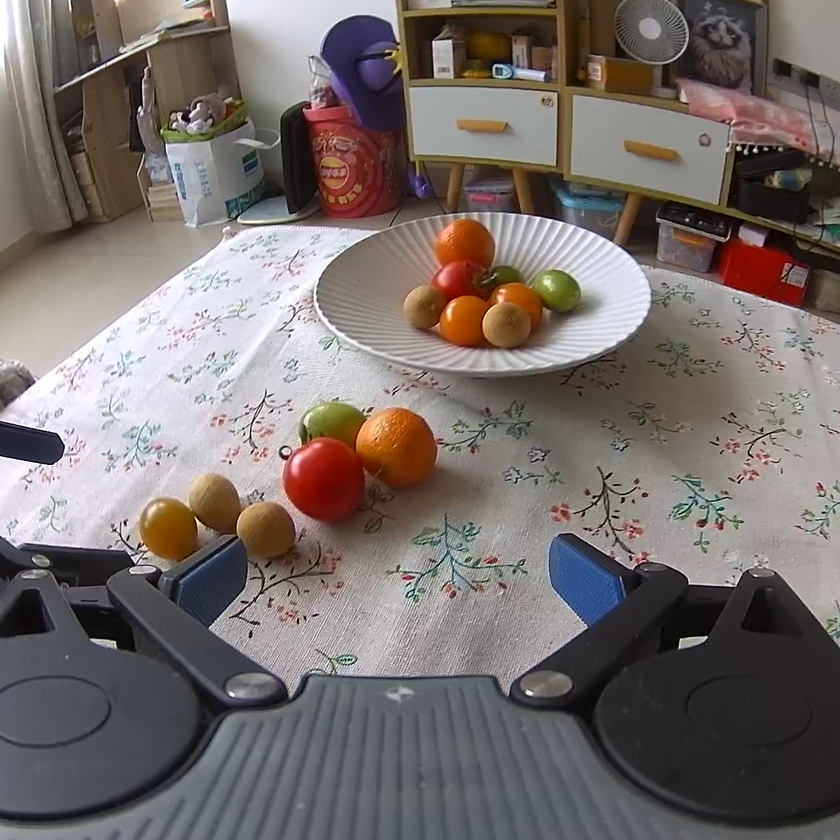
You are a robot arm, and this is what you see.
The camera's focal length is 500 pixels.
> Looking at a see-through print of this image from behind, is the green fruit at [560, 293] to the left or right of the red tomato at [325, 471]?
Left
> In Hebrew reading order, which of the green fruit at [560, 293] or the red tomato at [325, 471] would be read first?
The green fruit
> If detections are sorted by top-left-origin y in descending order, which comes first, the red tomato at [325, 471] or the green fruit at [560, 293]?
The red tomato
